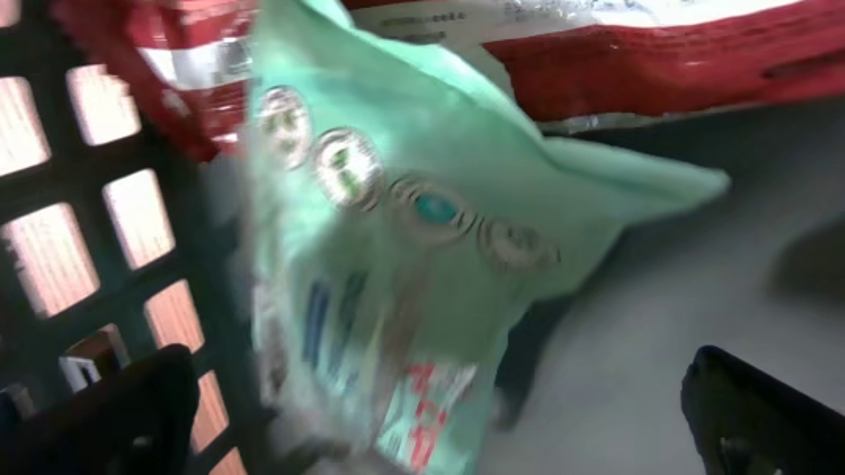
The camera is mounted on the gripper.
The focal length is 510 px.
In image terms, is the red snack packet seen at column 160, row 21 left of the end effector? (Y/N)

Y

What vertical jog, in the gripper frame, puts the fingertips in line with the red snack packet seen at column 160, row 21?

5.7cm up

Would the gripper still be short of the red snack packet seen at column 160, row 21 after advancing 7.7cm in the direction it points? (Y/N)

N

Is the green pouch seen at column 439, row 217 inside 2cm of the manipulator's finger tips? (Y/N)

N

